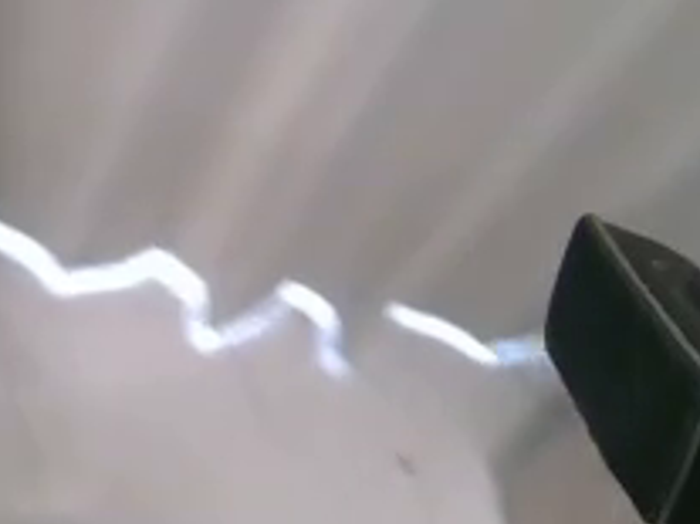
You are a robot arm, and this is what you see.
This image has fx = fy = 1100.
1. What's the distance from my viewpoint to the spot at pixel (89, 339)?
[A] 4.6 feet
[B] 13.0 feet
[C] 7.8 feet
[D] 21.9 feet
A
2. Along the viewing direction, how far away is the spot at pixel (143, 197)?
[A] 6.7 feet
[B] 4.3 feet
[C] 2.8 feet
B
3. Compute the depth of the spot at pixel (519, 130) in camera coordinates.
[A] 4.1 feet
[B] 2.7 feet
A
